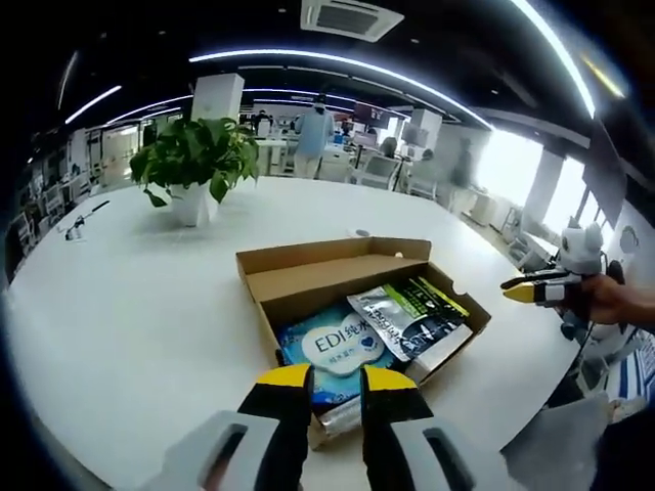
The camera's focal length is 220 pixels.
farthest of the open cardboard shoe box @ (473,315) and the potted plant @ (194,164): the potted plant
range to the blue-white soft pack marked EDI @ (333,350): 24.4 centimetres
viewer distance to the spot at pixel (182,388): 18.4 centimetres
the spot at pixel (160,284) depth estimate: 30.4 centimetres
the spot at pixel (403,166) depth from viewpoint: 326.4 centimetres
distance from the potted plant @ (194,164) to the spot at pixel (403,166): 355.7 centimetres
